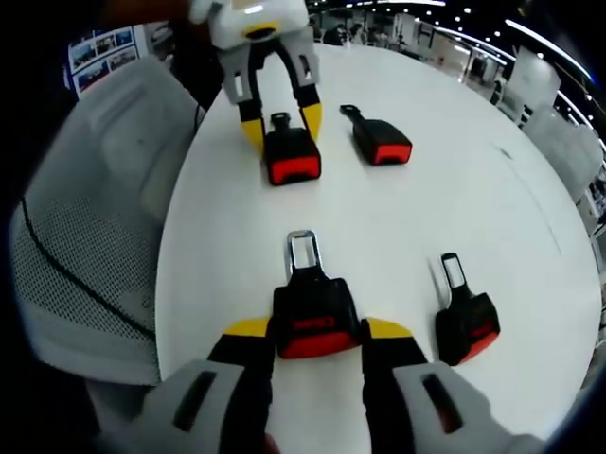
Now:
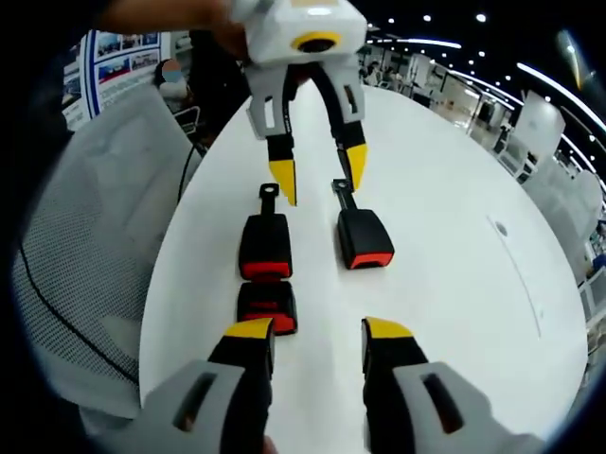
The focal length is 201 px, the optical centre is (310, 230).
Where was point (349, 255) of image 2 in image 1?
[372, 151]
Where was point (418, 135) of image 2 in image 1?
[411, 78]
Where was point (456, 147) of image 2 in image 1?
[450, 89]
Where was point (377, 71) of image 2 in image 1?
[361, 32]
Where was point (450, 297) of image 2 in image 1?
[471, 195]
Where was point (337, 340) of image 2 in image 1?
[377, 227]
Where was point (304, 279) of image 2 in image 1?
[332, 176]
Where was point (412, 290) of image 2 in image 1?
[436, 185]
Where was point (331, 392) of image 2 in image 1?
[384, 283]
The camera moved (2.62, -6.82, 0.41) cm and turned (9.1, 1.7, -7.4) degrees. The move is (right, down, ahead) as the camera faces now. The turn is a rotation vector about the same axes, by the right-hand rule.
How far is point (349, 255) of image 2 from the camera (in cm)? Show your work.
In image 1: (372, 151)
Lens distortion: too large to triangulate
Depth ≈ 19.3 cm
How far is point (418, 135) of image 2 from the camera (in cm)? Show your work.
In image 1: (411, 78)
Lens distortion: too large to triangulate
Depth ≈ 53.0 cm
